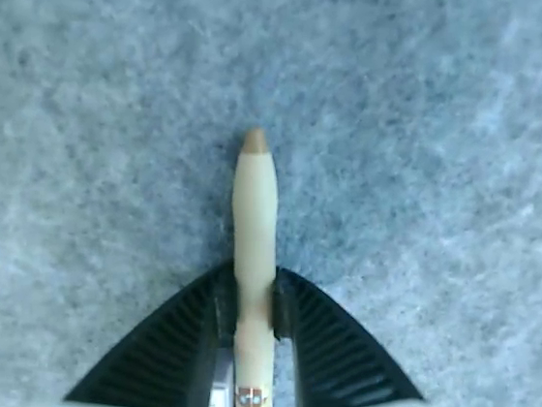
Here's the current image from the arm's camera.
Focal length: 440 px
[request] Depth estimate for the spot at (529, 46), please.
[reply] 104 mm.
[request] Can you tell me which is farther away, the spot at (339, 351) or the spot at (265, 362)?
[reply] The spot at (265, 362).
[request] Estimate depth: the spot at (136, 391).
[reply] 83 mm.
